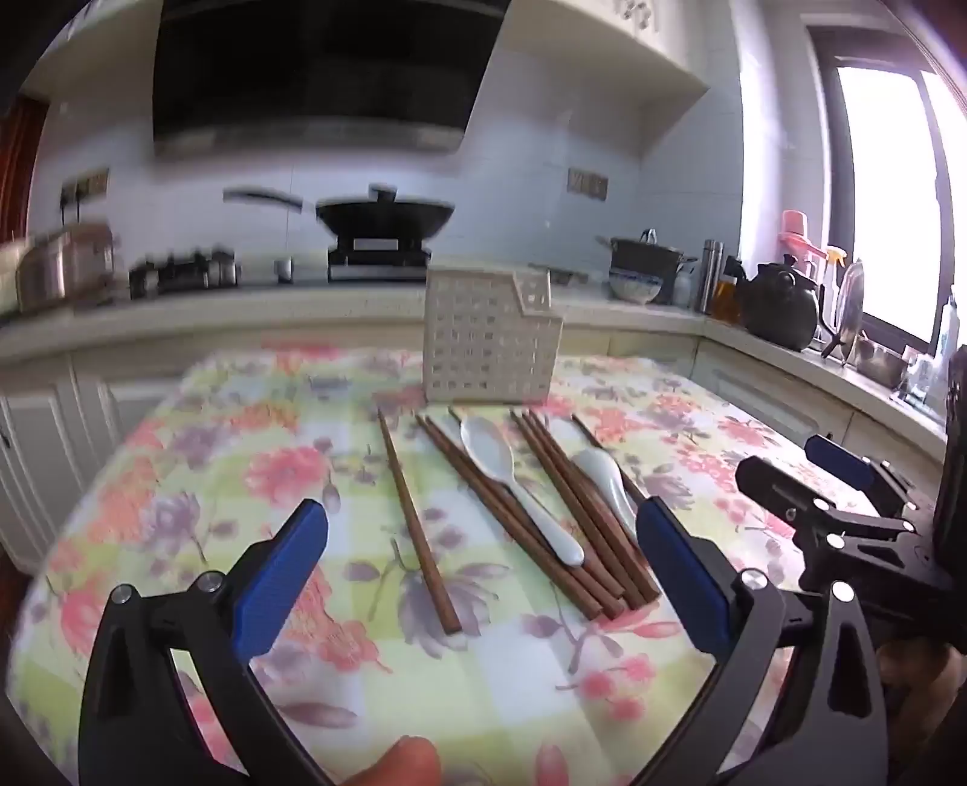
Input: Tell me if the basket would slide into a 25 centimetres opening without touching the sides.
Output: yes
Input: Tell me the distance between the camera and the basket.
Output: 38.5 centimetres
Input: The large white spoon seen at [485, 443] — depth?
Output: 30.0 centimetres
